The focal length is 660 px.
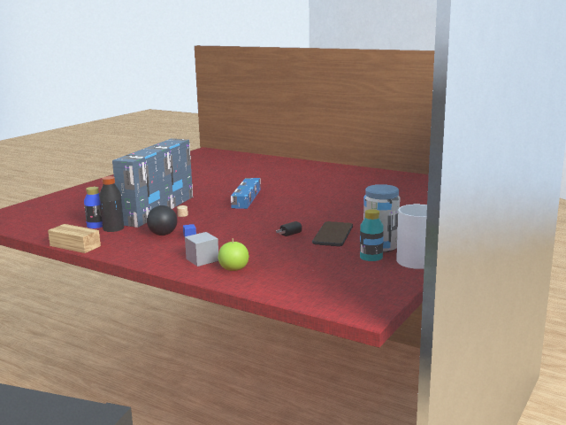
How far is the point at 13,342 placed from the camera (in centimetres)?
241.5

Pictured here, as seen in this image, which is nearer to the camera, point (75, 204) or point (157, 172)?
point (157, 172)

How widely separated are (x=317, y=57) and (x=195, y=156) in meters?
0.58

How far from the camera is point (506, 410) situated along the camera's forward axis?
1.72 metres

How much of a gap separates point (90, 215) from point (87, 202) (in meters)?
0.04

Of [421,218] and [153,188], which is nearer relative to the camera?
[421,218]

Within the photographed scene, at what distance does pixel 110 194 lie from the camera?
162.7cm

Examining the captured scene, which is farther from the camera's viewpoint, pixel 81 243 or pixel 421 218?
pixel 81 243

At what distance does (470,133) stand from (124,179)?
90.8 centimetres

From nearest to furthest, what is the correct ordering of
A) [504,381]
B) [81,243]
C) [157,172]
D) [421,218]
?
[421,218], [81,243], [504,381], [157,172]

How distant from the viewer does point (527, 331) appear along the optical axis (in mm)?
1814

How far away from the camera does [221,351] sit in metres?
2.32

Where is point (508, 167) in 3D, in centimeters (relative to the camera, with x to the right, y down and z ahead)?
(45.8, -9.0, 134.3)

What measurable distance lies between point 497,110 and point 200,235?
667 millimetres

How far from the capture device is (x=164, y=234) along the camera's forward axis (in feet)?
5.25

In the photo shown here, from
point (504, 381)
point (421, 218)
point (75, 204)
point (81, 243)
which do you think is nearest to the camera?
point (421, 218)

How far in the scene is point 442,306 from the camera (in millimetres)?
1087

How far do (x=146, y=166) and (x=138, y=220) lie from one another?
13.9cm

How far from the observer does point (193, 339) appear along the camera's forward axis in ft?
7.89

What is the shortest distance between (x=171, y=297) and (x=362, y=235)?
1.50 m

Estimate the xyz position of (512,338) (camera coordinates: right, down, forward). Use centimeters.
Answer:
(56.9, 31.2, 164.3)

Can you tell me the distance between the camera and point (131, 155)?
5.572ft

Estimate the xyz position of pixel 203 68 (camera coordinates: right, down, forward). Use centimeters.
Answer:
(-29.6, -53.8, 248.3)
